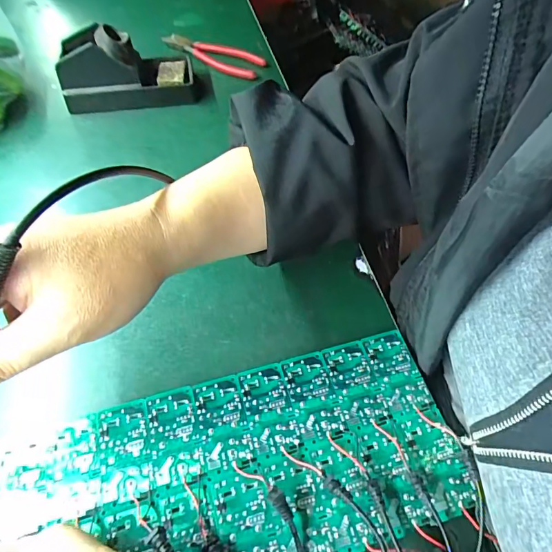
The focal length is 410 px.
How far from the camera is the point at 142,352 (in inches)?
13.18

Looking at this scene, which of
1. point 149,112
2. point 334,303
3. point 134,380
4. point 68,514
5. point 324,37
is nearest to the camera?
point 68,514

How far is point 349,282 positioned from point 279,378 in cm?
12.0

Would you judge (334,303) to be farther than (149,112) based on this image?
No

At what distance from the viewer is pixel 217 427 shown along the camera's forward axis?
28.4 centimetres

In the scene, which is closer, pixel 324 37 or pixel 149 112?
pixel 149 112

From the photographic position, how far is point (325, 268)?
1.268 ft

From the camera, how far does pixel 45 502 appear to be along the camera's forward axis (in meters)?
0.26

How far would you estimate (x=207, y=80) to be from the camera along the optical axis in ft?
1.81

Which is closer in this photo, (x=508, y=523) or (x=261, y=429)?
(x=508, y=523)

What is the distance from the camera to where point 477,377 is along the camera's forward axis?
0.24 meters

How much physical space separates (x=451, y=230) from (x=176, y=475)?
9.15 inches

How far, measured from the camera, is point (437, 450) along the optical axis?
0.916ft

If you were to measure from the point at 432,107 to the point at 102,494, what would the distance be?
0.32m

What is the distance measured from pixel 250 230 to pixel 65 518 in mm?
212

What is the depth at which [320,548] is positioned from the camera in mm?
247

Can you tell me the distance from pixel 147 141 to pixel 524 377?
0.43 meters

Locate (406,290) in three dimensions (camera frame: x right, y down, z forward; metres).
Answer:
(0.110, 0.013, 0.347)

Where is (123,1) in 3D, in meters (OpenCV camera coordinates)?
(-0.271, -0.490, 0.733)

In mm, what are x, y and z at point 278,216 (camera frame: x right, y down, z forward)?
(2, -39, 266)

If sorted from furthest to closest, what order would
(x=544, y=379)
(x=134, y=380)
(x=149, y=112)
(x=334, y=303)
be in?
(x=149, y=112) → (x=334, y=303) → (x=134, y=380) → (x=544, y=379)

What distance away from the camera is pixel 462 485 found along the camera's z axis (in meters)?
0.27

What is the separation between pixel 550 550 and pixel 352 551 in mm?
107
